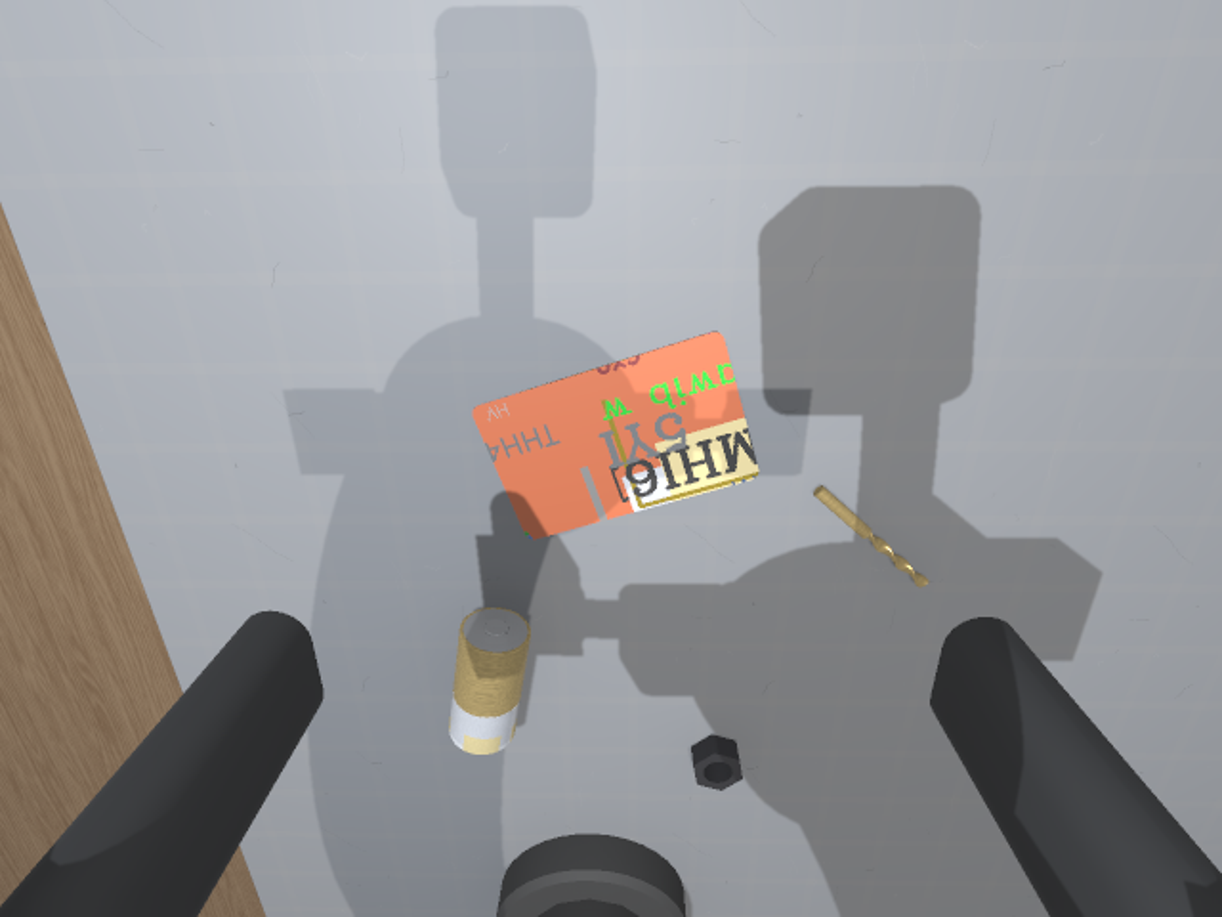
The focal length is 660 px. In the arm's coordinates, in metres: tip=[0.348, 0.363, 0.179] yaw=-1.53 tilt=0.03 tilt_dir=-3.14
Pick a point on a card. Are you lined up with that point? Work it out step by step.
Card: pixel (621, 436)
Spot straight below the gripper: (626, 415)
Gap right in the picture ≈ -0.001 m
Gap up in the picture ≈ -0.008 m
Picture right, in the arm's axes = (cos(yaw), sin(yaw)) = (cos(-1.53), sin(-1.53)) = (0.041, -0.999)
Picture up, in the arm's axes = (-sin(yaw), cos(yaw)) = (0.999, 0.041)
Move = gap right * picture right + gap up * picture up = -0.001 * (0.041, -0.999) + (-0.008) * (0.999, 0.041) = (-0.008, 0.001) m
New position = tip + move = (0.348, 0.363) + (-0.008, 0.001) = (0.340, 0.364) m
Distance to move = sqrt((-0.008)^2 + 0.001^2) = 0.008 m
Lined up (within 0.02 m)? 0.008 < 0.02, so yes
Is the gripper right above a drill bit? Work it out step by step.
Drill bit: pixel (867, 533)
Spot straight below the gripper: (626, 415)
Gap right in the picture ≈ 0.085 m
Gap up in the picture ≈ -0.043 m
Picture right, in the arm's axes = (cos(yaw), sin(yaw)) = (cos(-1.53), sin(-1.53)) = (0.041, -0.999)
Picture up, in the arm's axes = (-sin(yaw), cos(yaw)) = (0.999, 0.041)
Move = gap right * picture right + gap up * picture up = 0.085 * (0.041, -0.999) + (-0.043) * (0.999, 0.041) = (-0.039, -0.087) m
New position = tip + move = (0.348, 0.363) + (-0.039, -0.087) = (0.309, 0.276) m
Distance to move = sqrt((-0.039)^2 + (-0.087)^2) = 0.095 m
Lined up (within 0.02 m)? 0.095 >= 0.02, so no
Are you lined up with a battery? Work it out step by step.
Battery: pixel (487, 679)
Spot straight below the gripper: (626, 415)
Gap right in the picture ≈ -0.049 m
Gap up in the picture ≈ -0.091 m
Picture right, in the arm's axes = (cos(yaw), sin(yaw)) = (cos(-1.53), sin(-1.53)) = (0.041, -0.999)
Picture up, in the arm's axes = (-sin(yaw), cos(yaw)) = (0.999, 0.041)
Move = gap right * picture right + gap up * picture up = -0.049 * (0.041, -0.999) + (-0.091) * (0.999, 0.041) = (-0.093, 0.045) m
New position = tip + move = (0.348, 0.363) + (-0.093, 0.045) = (0.255, 0.408) m
Distance to move = sqrt((-0.093)^2 + 0.045^2) = 0.103 m
Lined up (within 0.02 m)? 0.103 >= 0.02, so no
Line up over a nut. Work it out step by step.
Nut: pixel (720, 770)
Spot straight below the gripper: (626, 415)
Gap right in the picture ≈ 0.042 m
Gap up in the picture ≈ -0.160 m
Picture right, in the arm's axes = (cos(yaw), sin(yaw)) = (cos(-1.53), sin(-1.53)) = (0.041, -0.999)
Picture up, in the arm's axes = (-sin(yaw), cos(yaw)) = (0.999, 0.041)
Move = gap right * picture right + gap up * picture up = 0.042 * (0.041, -0.999) + (-0.160) * (0.999, 0.041) = (-0.158, -0.049) m
New position = tip + move = (0.348, 0.363) + (-0.158, -0.049) = (0.190, 0.314) m
Distance to move = sqrt((-0.158)^2 + (-0.049)^2) = 0.165 m
Lined up to begin with (within 0.02 m)? 0.165 >= 0.02, so no
